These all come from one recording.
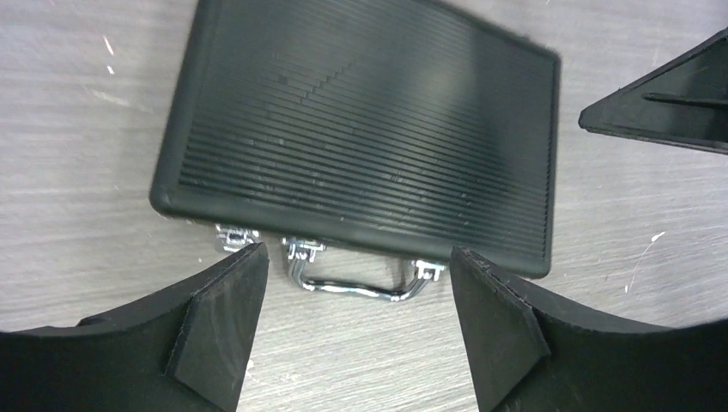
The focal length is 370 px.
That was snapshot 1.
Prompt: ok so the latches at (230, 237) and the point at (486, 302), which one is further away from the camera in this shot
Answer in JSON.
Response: {"estimate": "latches at (230, 237)"}

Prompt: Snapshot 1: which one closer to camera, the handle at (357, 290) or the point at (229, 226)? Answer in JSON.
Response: {"estimate": "point at (229, 226)"}

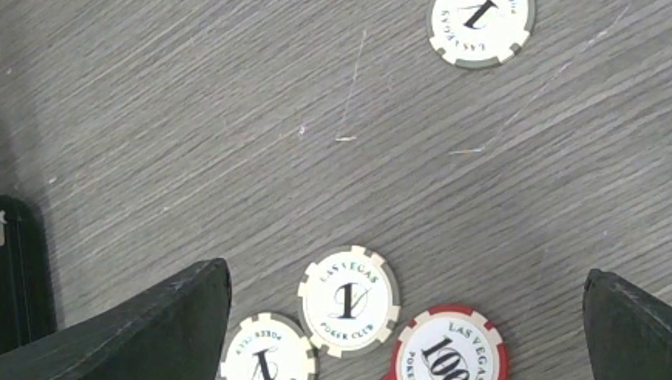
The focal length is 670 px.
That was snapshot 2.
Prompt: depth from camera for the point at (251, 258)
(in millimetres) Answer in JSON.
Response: {"estimate_mm": 262}

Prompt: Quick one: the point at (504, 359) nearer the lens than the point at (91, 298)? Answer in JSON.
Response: {"estimate": true}

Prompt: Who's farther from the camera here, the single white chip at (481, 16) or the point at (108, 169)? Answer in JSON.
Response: {"estimate": "point at (108, 169)"}

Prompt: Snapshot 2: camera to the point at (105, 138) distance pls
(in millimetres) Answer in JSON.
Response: {"estimate_mm": 304}

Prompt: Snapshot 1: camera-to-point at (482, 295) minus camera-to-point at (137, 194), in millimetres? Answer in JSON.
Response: {"estimate_mm": -147}

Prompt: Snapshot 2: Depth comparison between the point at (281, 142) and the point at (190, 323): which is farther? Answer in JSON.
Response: {"estimate": "point at (281, 142)"}

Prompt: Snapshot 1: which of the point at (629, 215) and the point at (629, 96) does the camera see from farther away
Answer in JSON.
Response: {"estimate": "point at (629, 215)"}

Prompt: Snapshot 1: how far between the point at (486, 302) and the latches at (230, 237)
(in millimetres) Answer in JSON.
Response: {"estimate_mm": 186}

